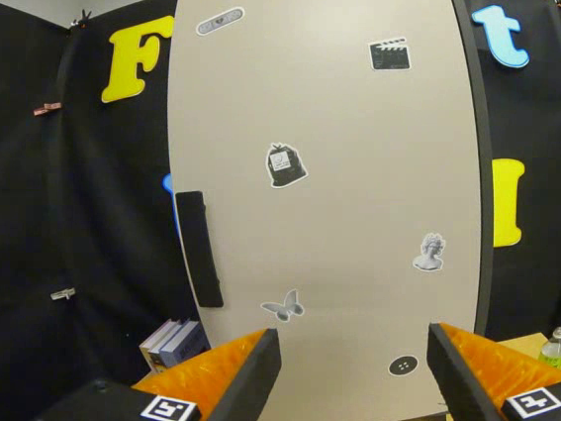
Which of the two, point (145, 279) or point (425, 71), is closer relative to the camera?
point (425, 71)

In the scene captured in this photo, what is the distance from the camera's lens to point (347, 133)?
34.0 cm

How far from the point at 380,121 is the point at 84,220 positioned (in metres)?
0.916

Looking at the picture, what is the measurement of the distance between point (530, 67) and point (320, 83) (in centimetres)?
81.5

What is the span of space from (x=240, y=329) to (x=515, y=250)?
2.682 ft

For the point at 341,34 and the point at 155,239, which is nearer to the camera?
the point at 341,34

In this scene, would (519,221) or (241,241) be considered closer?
(241,241)

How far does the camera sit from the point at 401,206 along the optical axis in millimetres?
345

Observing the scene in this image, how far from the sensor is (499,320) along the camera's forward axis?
0.800 metres

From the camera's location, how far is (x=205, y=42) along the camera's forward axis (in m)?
0.346

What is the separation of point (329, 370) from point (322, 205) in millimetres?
259

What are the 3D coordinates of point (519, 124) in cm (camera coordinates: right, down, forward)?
(66.1, -27.8, 69.9)

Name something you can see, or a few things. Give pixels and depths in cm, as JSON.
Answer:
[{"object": "shoe cabinet door", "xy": [327, 190], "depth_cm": 35.2}]

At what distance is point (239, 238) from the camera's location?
1.222ft

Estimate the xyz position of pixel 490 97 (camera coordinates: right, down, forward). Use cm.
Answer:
(56.6, -36.1, 70.7)

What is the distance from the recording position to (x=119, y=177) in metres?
0.864

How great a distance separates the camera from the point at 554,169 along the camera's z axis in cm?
69.1

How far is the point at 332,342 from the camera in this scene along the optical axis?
0.380 metres
